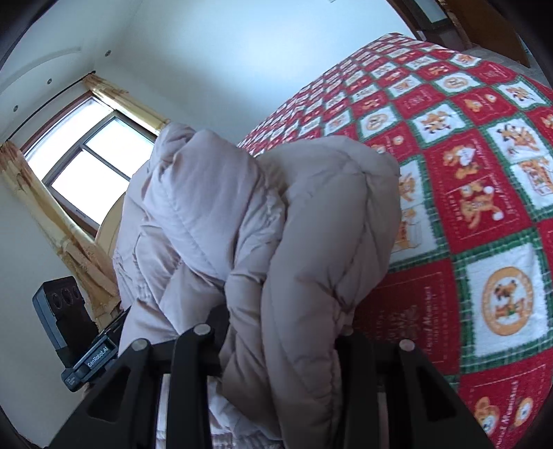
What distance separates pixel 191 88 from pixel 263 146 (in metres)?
1.88

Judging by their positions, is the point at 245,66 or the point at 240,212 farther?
the point at 245,66

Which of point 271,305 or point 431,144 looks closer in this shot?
point 271,305

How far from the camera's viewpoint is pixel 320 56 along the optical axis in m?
1.52

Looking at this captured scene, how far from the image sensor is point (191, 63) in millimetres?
1684

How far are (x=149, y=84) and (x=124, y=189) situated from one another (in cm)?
148.5

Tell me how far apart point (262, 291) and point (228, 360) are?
0.03 metres

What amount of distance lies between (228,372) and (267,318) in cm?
2.8

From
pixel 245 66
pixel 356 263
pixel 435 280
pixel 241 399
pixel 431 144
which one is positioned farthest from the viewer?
pixel 245 66

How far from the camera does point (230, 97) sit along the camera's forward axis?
2.02m

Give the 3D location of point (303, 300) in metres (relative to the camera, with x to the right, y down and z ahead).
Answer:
(0.009, 0.026, 0.070)

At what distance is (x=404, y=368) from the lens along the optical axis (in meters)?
0.05

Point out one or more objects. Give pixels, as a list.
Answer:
- curtained window [92,162]

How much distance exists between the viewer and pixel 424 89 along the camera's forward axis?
0.874 ft

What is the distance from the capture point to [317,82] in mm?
943

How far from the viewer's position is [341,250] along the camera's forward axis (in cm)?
8.0

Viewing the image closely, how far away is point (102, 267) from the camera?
42.63 inches

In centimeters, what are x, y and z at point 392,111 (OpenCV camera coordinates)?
(21.6, -21.3, 31.2)
